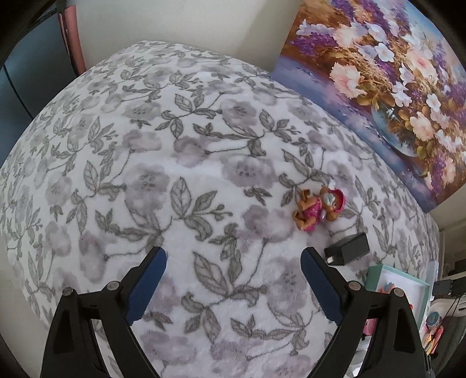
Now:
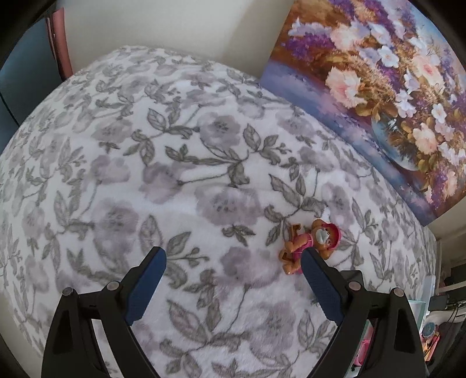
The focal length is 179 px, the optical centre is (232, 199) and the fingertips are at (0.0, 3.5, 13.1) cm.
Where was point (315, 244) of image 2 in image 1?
[323, 206]
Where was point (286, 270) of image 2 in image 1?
[299, 226]
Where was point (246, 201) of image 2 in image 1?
[263, 169]
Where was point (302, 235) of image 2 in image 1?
[312, 198]
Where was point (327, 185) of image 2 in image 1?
[332, 162]
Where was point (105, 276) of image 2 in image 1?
[134, 232]
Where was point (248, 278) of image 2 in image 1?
[266, 233]
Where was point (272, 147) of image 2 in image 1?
[284, 128]
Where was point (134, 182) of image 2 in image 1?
[166, 150]
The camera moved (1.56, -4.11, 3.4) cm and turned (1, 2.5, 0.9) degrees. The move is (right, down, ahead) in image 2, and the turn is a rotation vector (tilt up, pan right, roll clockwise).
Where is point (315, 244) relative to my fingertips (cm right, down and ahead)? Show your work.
In image 1: (323, 206)
Lens distortion: too large to triangulate
Estimated depth ~ 18.4 cm
Right of the camera ~ 9.4 cm
Down from the camera ~ 5.1 cm
From the fingertips = (right, down, depth) - fingertips = (9.4, 5.1, 18.4) - (0.0, 3.5, 13.1) = (9.4, 1.6, 5.3) cm
Between the fingers? no
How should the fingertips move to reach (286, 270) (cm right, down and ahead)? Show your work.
In image 1: (299, 226)
Lens distortion: too large to triangulate
Estimated depth ~ 17.7 cm
Right of the camera ~ 5.9 cm
Down from the camera ~ 7.6 cm
From the fingertips = (right, down, depth) - fingertips = (5.9, 7.6, 17.7) - (0.0, 3.5, 13.1) = (5.9, 4.1, 4.6) cm
Between the fingers? no
